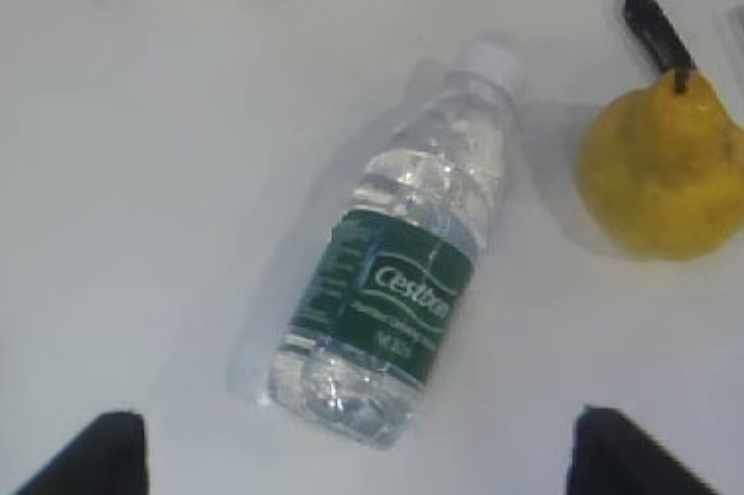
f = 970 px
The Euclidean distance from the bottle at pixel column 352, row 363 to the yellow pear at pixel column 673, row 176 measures 14.3 centimetres.
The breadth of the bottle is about 5.5 centimetres.
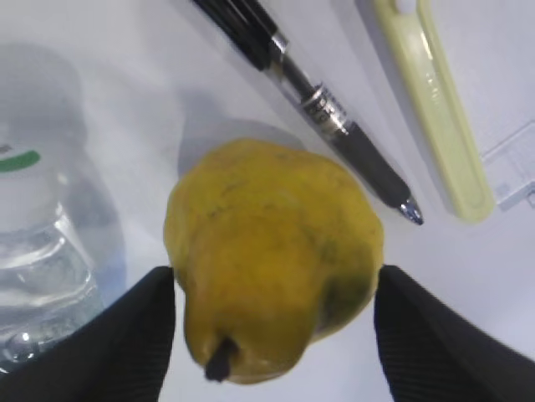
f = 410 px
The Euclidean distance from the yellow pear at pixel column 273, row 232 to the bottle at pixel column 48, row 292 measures 8.4 centimetres.
